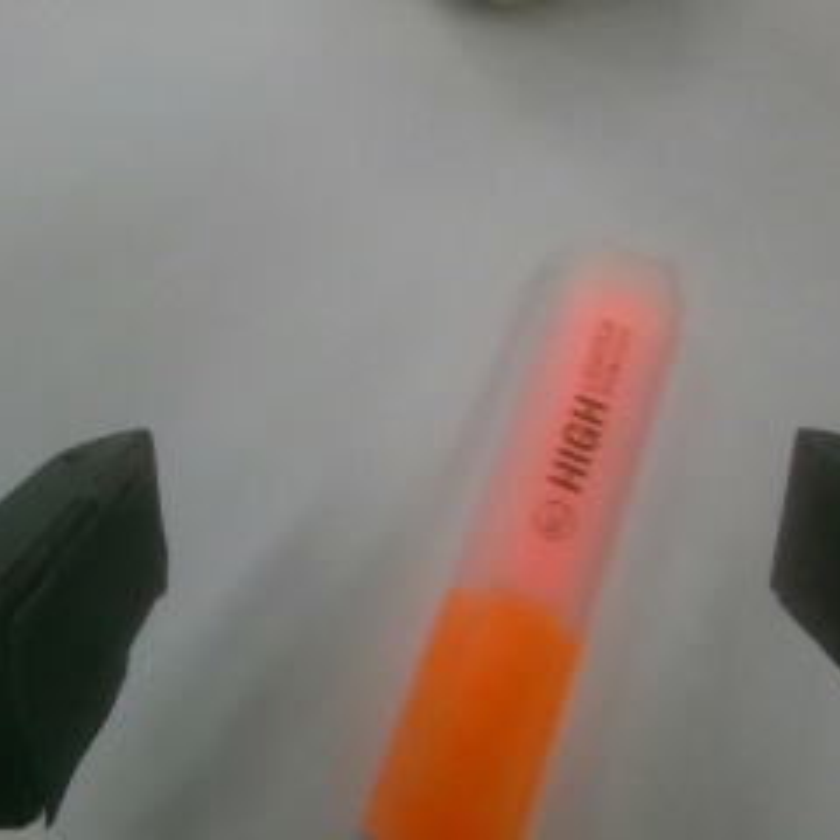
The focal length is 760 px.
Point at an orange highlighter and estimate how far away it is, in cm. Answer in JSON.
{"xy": [481, 708], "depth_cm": 12.3}
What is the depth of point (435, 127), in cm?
18.6
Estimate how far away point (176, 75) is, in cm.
18.7
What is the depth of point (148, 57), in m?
0.189
